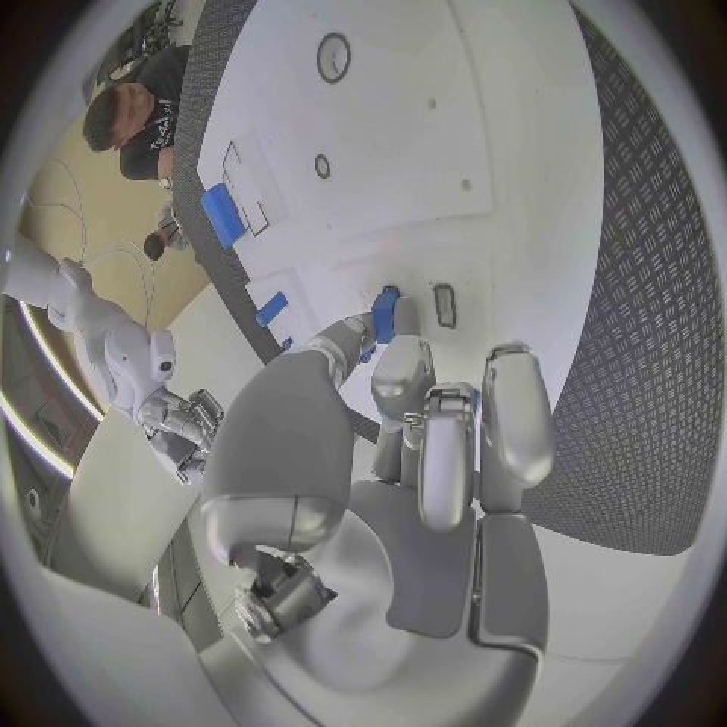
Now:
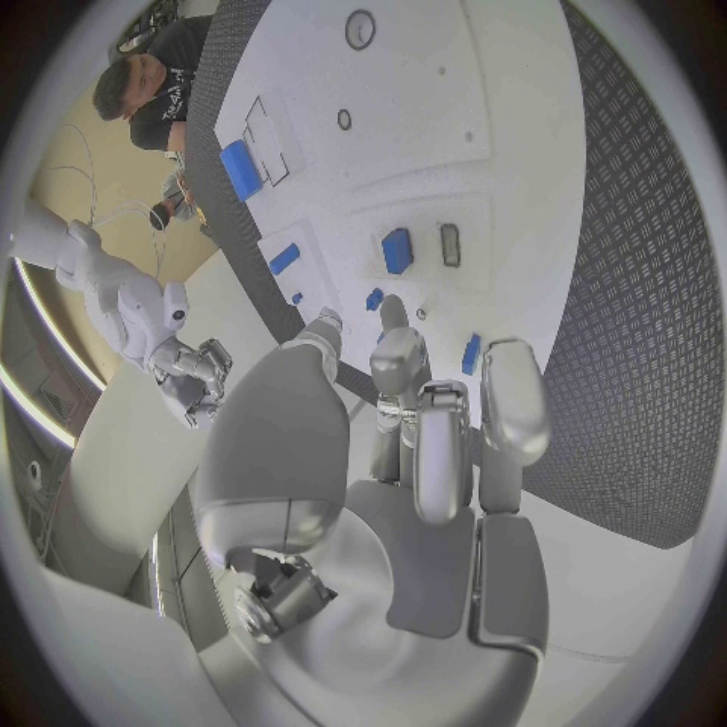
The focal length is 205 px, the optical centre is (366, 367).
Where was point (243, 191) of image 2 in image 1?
[226, 238]
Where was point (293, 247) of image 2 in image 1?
[280, 296]
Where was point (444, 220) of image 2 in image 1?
[438, 280]
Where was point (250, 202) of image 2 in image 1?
[236, 246]
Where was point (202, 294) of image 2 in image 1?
[196, 326]
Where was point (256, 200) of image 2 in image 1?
[241, 245]
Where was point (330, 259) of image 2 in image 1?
[319, 310]
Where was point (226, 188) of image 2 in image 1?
[213, 228]
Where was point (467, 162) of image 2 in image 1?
[464, 215]
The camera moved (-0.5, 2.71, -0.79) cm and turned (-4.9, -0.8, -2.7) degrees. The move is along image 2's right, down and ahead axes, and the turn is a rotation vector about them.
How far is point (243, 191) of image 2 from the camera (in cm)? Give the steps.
Same point in image 1: (226, 238)
Lens distortion: too large to triangulate
Depth ≈ 18.4 cm
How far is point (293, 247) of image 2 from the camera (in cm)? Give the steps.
Same point in image 1: (280, 296)
Lens distortion: too large to triangulate
Depth ≈ 21.4 cm
